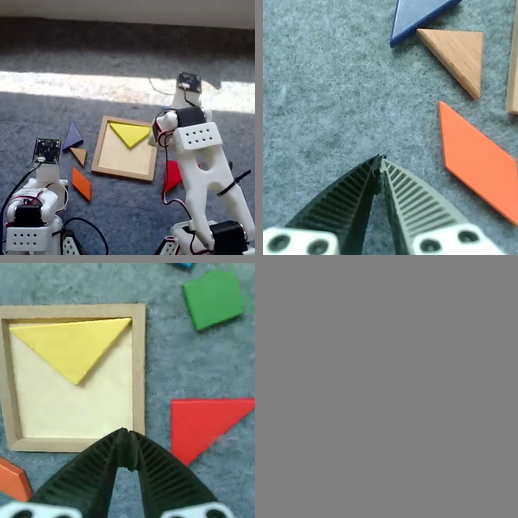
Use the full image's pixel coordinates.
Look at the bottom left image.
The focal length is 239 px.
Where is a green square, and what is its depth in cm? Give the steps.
Position in the image: (213, 298)
Edges: (188, 307), (239, 288)
Span in pixels = sqrt((239 - 188)**2 + (307 - 288)**2) = 54 px
Physical span ~ 3.6 cm
Depth = focal length * physical span / span in pixels = 239 * 3.6 / 54 = 15.9 cm
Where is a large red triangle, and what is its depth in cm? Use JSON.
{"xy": [201, 418], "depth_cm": 18.7}
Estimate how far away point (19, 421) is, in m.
0.212
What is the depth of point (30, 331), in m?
0.185
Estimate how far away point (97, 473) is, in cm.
9.2
